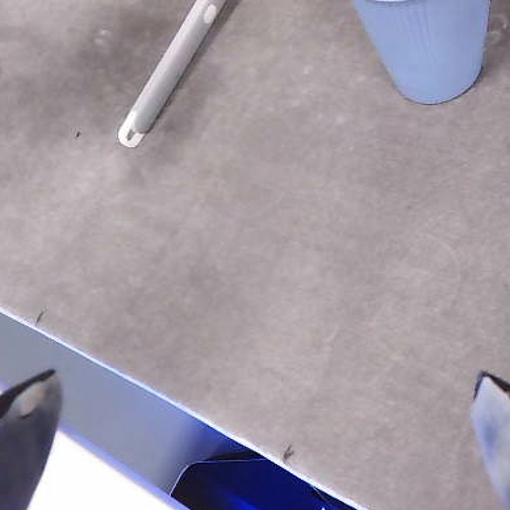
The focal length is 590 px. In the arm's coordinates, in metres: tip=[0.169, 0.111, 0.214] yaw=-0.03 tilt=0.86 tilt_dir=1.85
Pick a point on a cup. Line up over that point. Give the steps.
Cup: pixel (422, 7)
Spot straight below the gripper: (396, 482)
Offset right in the picture ~ 0.044 m
Offset up in the picture ~ 0.209 m
Picture right, in the arm's axes = (cos(yaw), sin(yaw)) = (cos(-0.03), sin(-0.03)) = (1.000, -0.030)
Picture up, in the arm's axes = (-sin(yaw), cos(yaw)) = (0.030, 1.000)
Move = offset right * picture right + offset up * picture up = 0.044 * (1.000, -0.030) + 0.209 * (0.030, 1.000) = (0.050, 0.208) m
Goal = tip + move = (0.169, 0.111) + (0.050, 0.208) = (0.219, 0.319) m
Length of the move = sqrt(0.050**2 + 0.208**2) = 0.214 m
Lined up to begin with (within 0.02 m)? 0.214 >= 0.02, so no
